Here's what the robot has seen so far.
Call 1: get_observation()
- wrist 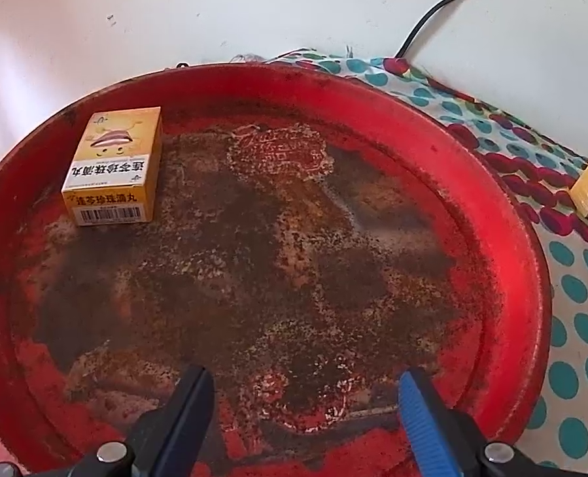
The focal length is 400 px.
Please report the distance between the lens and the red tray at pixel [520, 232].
8.3 inches.

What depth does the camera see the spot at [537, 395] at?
5.4 inches.

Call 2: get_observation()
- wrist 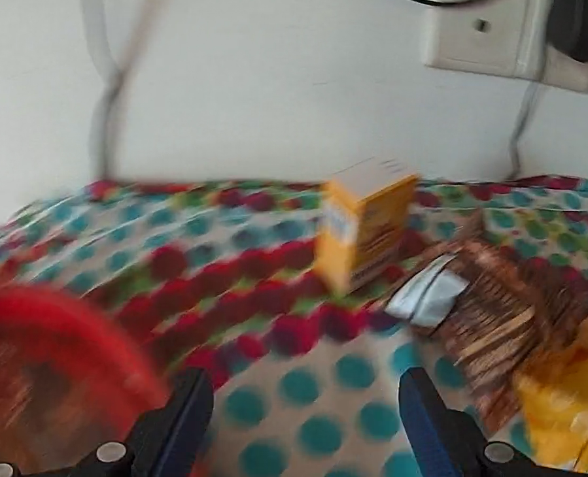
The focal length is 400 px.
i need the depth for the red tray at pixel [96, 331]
8.9 inches.

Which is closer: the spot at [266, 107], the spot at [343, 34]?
The spot at [343, 34].

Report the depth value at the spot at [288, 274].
11.6 inches.

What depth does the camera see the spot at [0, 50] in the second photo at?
10.3 inches.

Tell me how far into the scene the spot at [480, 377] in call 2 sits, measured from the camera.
8.2 inches.

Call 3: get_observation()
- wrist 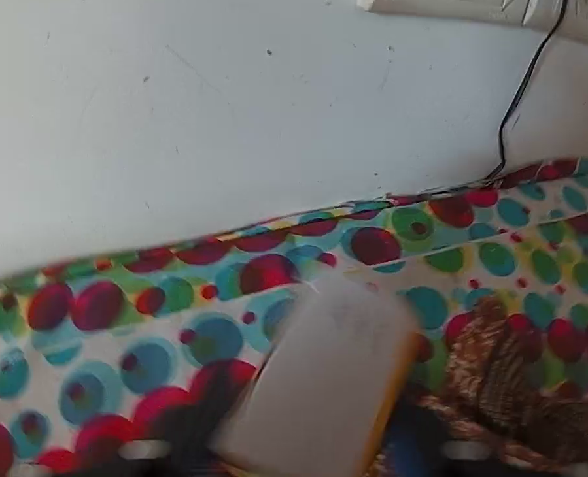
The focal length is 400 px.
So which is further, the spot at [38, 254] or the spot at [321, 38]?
The spot at [38, 254].

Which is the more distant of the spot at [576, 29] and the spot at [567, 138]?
The spot at [567, 138].

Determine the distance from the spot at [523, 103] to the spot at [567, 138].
2.9 inches.

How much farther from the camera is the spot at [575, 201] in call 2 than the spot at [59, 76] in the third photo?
8.9 inches.

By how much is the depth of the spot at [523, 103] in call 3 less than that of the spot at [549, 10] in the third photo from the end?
3.7 inches.

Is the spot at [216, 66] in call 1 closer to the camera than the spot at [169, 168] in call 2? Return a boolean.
True

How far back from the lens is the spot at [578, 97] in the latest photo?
8.4 inches.

